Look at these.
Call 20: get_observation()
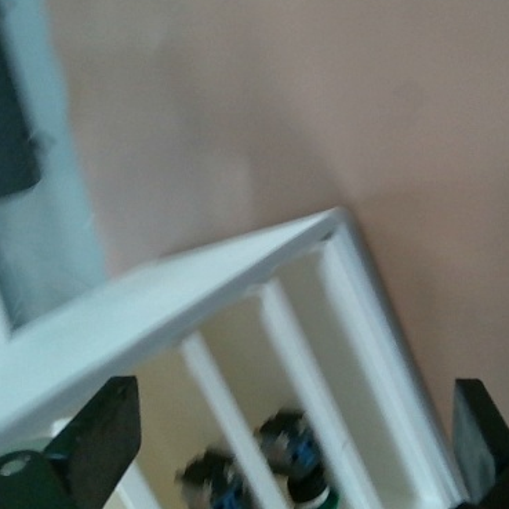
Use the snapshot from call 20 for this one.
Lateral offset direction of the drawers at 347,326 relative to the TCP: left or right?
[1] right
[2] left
[1]

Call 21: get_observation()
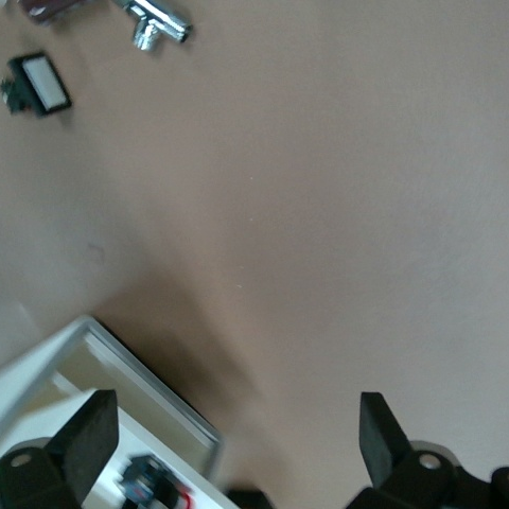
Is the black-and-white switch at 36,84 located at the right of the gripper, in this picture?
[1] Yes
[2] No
[2]

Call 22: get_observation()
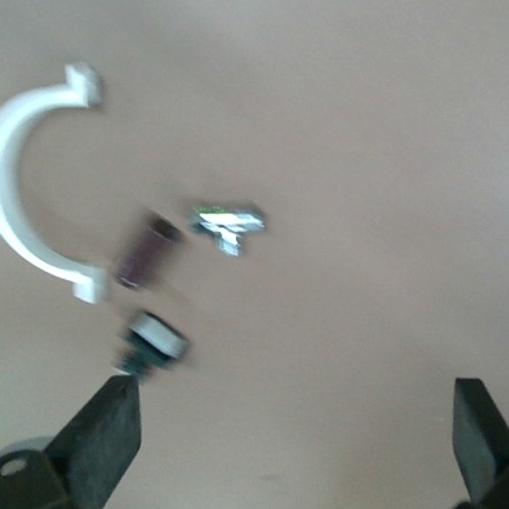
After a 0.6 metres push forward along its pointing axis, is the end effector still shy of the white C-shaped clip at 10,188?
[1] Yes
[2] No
[2]

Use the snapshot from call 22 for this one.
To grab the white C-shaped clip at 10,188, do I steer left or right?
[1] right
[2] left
[2]

